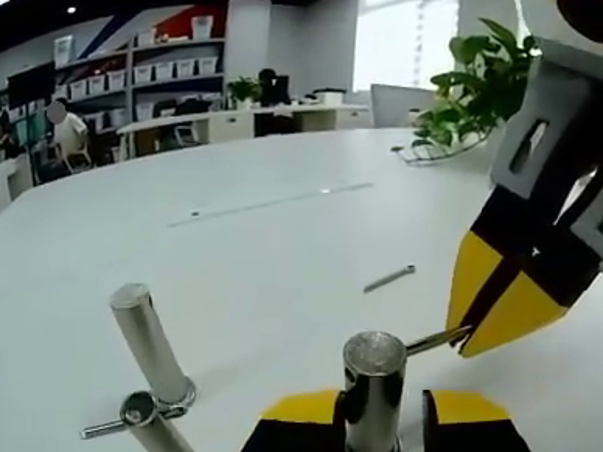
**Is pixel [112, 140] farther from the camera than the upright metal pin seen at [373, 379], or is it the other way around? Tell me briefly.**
Pixel [112, 140].

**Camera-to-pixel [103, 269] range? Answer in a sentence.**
The depth is 28.2 cm.

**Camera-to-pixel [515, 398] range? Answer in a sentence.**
It's 12.6 cm away.

